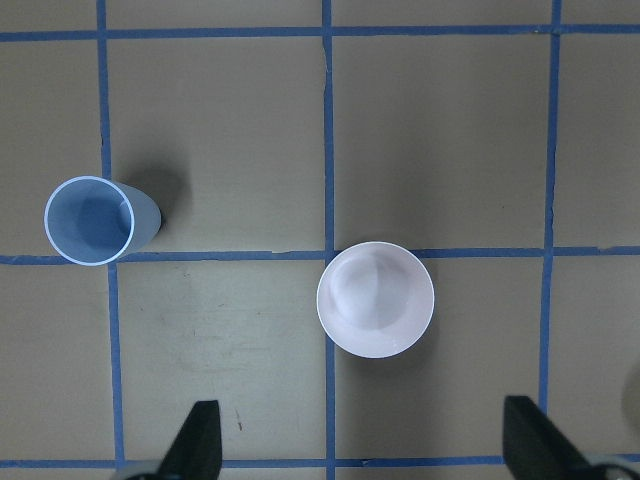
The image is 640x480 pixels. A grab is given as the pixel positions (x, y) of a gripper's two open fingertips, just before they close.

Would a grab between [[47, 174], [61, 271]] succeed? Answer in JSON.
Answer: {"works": false, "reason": "slips"}

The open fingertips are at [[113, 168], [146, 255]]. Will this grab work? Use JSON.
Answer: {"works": true}

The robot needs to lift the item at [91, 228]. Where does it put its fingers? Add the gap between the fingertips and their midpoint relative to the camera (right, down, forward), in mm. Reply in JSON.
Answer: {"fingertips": [[99, 171], [109, 268]], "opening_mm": 90, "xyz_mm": [-201, -20, 427]}

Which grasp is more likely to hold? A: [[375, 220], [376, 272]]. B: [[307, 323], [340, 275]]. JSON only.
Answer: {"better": "A", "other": "slips"}

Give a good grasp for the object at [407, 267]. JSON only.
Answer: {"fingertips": [[397, 308], [437, 307]]}

